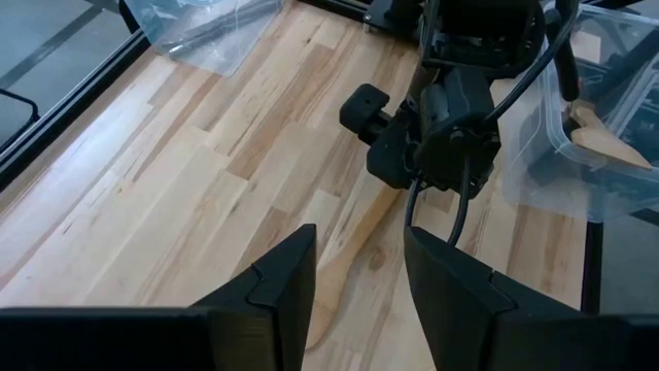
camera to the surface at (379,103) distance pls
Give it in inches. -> 16
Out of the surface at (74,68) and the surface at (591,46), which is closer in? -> surface at (591,46)
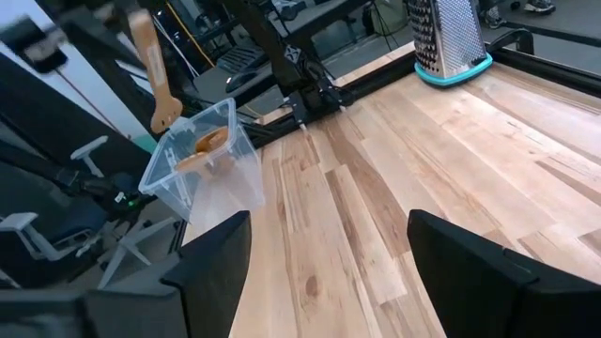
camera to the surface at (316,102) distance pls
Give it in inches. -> 29
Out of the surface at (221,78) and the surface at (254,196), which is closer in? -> surface at (254,196)
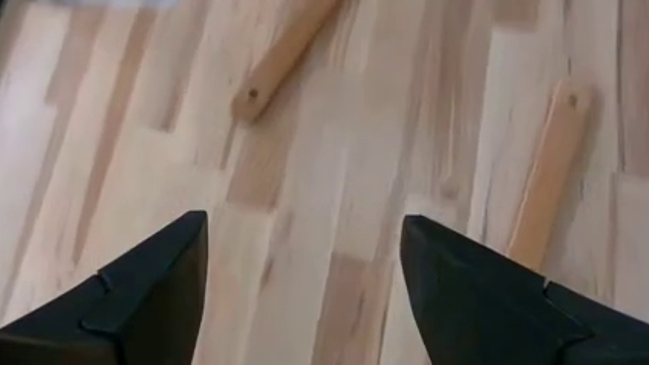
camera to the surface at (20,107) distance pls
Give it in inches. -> 15
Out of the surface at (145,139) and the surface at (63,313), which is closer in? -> surface at (63,313)
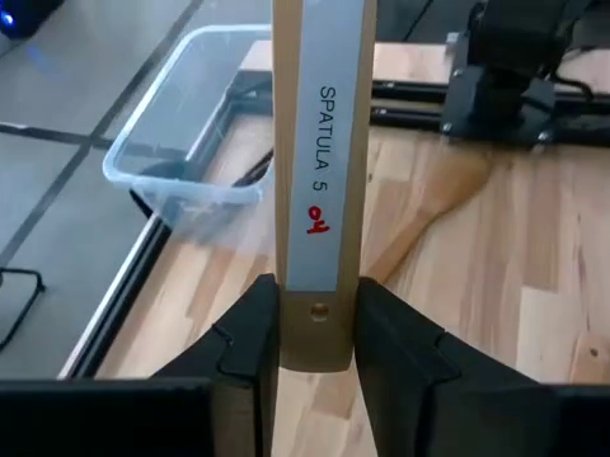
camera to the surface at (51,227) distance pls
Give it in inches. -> 69
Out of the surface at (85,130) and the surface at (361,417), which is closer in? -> surface at (361,417)
